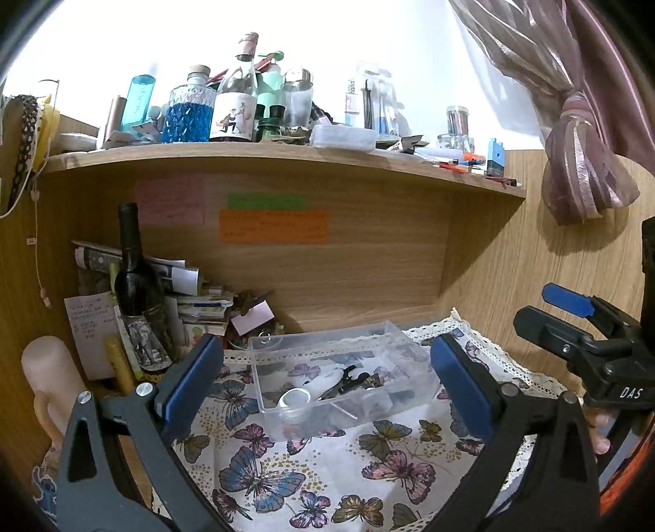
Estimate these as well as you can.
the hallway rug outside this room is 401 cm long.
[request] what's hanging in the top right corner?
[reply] it's a shiny purplish curtain tied in a knot.
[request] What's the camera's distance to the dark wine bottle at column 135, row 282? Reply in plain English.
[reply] Its depth is about 24.4 centimeters.
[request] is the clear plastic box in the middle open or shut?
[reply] open
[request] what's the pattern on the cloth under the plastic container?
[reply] colourful butterflies
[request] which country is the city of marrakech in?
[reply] marrakech is in morocco.
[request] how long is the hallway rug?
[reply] the hallway rug is 401 cm long.
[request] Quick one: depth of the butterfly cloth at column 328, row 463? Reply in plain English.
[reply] Maybe 23.3 centimeters.
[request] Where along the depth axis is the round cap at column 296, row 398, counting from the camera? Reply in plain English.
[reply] Looks like 29.0 centimeters.
